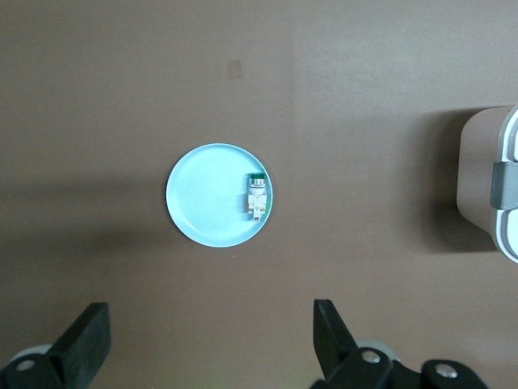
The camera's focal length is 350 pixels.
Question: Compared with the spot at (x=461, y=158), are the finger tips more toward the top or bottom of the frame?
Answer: The finger tips are nearer the bottom of the frame than the spot at (x=461, y=158).

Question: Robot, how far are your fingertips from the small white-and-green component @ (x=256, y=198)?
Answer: The fingertips are 42.3 cm from the small white-and-green component @ (x=256, y=198).

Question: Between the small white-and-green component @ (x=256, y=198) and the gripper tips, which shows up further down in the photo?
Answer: In the photo, the gripper tips appear further down.

